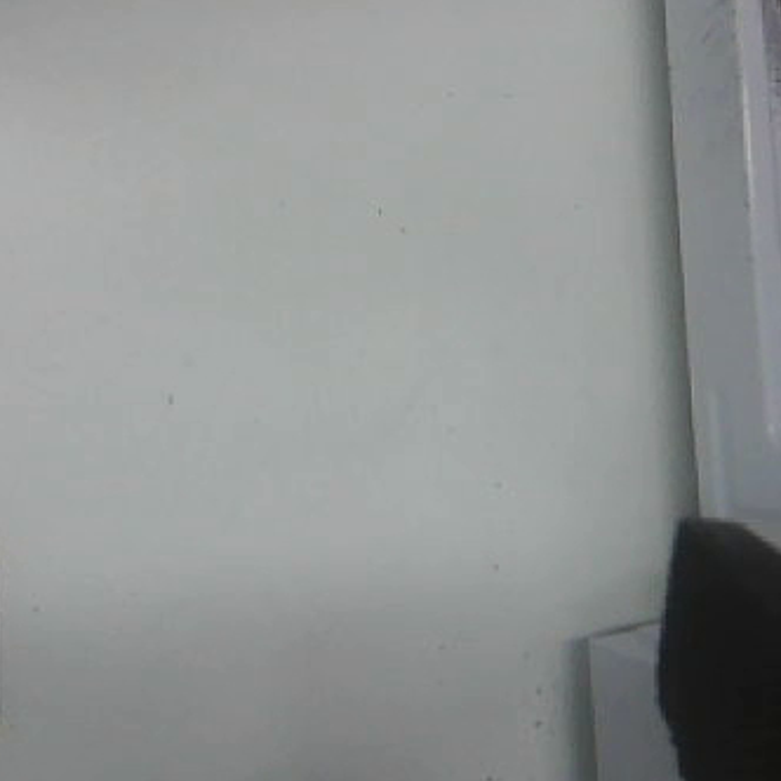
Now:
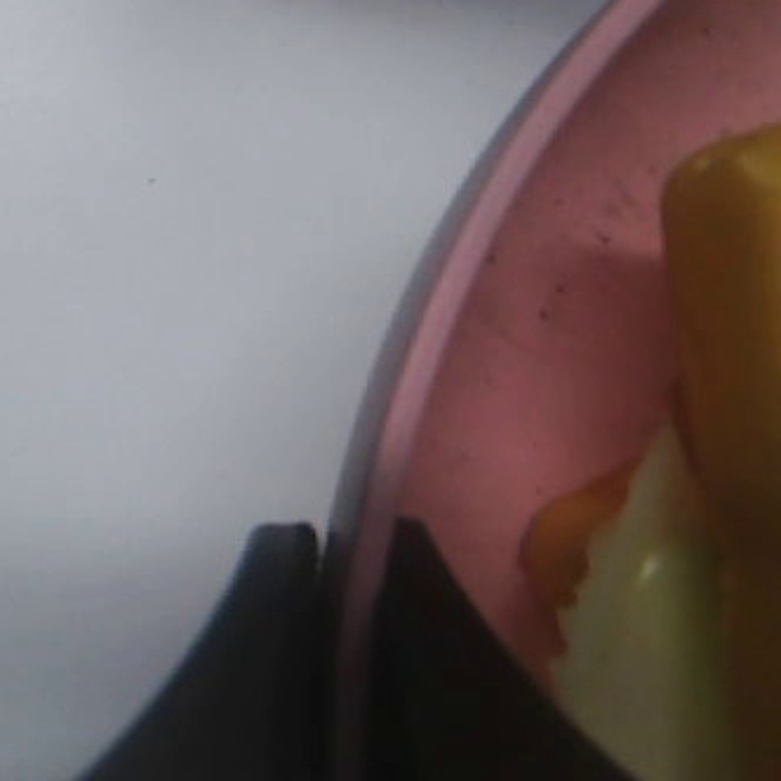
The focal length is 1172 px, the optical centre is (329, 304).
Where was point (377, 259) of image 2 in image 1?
out of view
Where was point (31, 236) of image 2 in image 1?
out of view
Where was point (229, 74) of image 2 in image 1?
out of view
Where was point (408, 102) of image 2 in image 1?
out of view
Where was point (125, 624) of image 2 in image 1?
out of view
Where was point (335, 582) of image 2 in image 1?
on the gripper
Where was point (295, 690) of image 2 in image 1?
on the gripper
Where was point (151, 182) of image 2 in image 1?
out of view
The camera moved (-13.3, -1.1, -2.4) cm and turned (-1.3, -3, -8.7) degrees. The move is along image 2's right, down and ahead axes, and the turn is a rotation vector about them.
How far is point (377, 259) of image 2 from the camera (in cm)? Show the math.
Same point in image 1: out of view, so can't triangulate
Depth by eye ~ 28.4 cm
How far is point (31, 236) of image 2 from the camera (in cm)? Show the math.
Same point in image 1: out of view, so can't triangulate
Depth by eye ~ 26.4 cm
